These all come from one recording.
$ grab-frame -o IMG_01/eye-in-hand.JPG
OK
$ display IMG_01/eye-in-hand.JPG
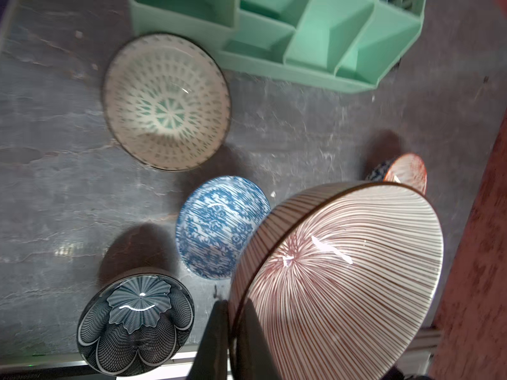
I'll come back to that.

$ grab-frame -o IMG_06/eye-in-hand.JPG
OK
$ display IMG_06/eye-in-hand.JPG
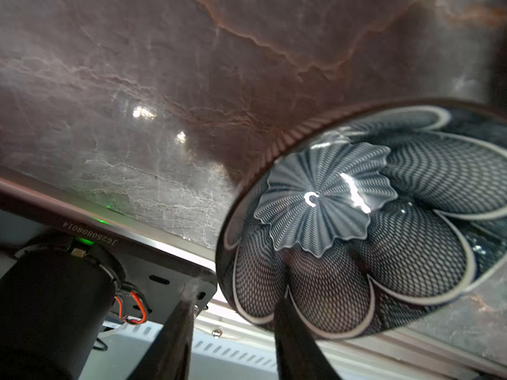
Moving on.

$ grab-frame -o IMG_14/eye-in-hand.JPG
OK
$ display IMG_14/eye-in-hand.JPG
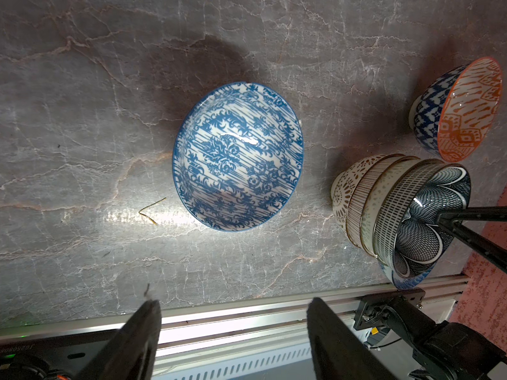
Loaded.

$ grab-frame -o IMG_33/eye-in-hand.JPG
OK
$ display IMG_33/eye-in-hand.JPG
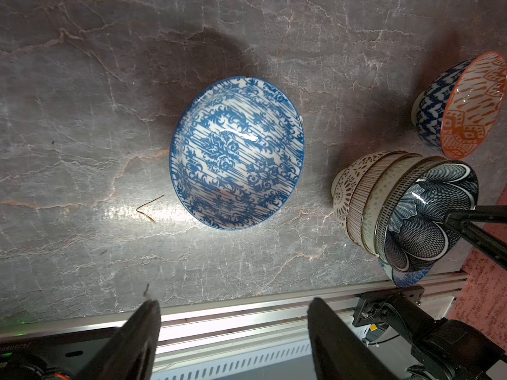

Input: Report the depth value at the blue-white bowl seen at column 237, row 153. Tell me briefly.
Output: 22.0 cm.
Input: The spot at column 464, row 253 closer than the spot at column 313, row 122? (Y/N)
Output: N
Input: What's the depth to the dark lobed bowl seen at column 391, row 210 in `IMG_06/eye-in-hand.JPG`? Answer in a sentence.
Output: Its depth is about 12.1 cm.
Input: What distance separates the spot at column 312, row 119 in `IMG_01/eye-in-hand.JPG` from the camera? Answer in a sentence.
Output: The camera is 34.2 cm from the spot at column 312, row 119 in `IMG_01/eye-in-hand.JPG`.
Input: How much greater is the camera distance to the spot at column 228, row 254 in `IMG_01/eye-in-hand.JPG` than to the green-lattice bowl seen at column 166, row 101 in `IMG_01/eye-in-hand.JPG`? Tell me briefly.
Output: 4.8 cm farther.
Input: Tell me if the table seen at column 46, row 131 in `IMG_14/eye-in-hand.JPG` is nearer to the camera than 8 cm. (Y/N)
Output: N
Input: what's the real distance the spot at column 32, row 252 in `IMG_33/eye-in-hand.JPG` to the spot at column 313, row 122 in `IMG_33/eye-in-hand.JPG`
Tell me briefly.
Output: Around 30.9 cm.
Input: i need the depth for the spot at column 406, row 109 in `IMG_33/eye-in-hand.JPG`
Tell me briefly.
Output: Close to 32.3 cm.
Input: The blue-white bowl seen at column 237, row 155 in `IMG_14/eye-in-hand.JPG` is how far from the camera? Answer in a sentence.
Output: I'd estimate 22.5 cm.
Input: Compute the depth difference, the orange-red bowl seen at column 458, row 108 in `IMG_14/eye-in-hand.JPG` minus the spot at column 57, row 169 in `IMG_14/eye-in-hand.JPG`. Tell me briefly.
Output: Roughly 17.5 cm farther from the camera.
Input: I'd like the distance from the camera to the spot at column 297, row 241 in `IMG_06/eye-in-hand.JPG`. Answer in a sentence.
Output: It's 13.3 cm away.
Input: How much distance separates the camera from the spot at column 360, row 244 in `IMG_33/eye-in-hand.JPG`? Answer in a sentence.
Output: The spot at column 360, row 244 in `IMG_33/eye-in-hand.JPG` sits about 25.3 cm away.
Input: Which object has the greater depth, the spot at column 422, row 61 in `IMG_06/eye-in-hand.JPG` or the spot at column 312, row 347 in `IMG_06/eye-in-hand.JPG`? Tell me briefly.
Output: Farther: the spot at column 422, row 61 in `IMG_06/eye-in-hand.JPG`
